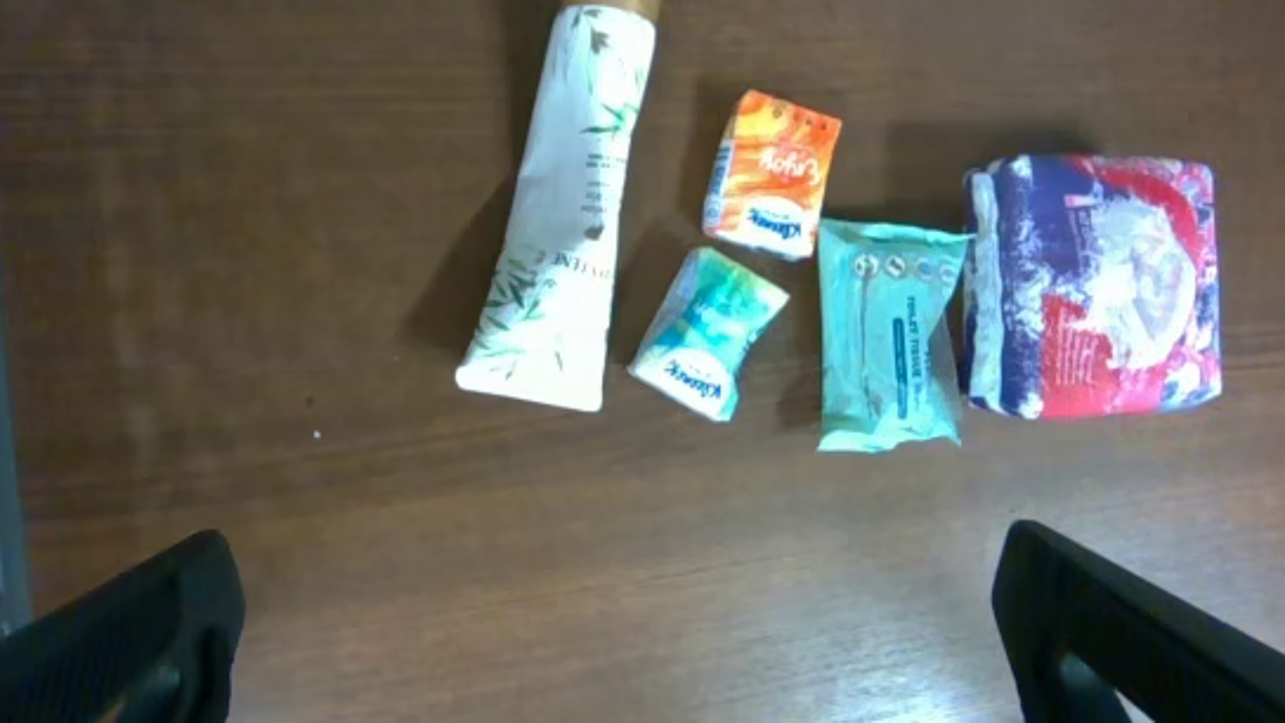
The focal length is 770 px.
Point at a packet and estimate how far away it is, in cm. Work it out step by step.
Location: (891, 263)
Edges: (895, 225), (895, 445)
Apparent size = 445 - 225 = 220 px
Physical size ~ 11.3 cm
Depth = focal length * physical size / apparent size = 770 * 11.3 / 220 = 39.5 cm
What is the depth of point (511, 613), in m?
0.375
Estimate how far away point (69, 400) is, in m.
0.338
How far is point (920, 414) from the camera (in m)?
0.385
